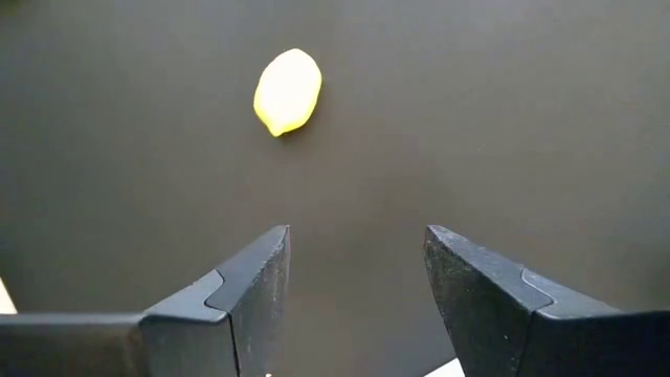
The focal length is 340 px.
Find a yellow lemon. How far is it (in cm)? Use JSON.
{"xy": [289, 83], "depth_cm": 27.2}
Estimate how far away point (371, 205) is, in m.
0.302
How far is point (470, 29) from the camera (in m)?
0.321
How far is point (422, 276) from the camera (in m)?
0.293
